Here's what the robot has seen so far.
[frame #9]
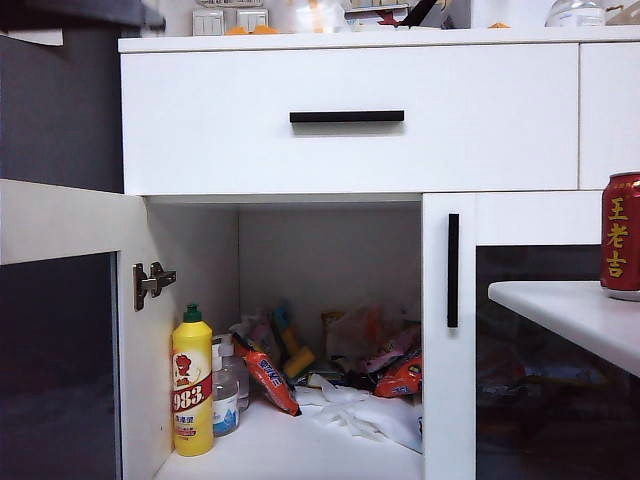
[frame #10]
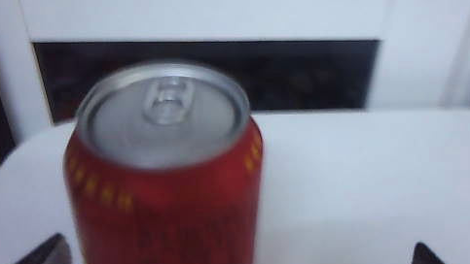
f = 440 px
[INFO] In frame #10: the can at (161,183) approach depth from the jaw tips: 0.022 meters
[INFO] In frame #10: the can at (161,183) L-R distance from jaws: 0.023 meters left
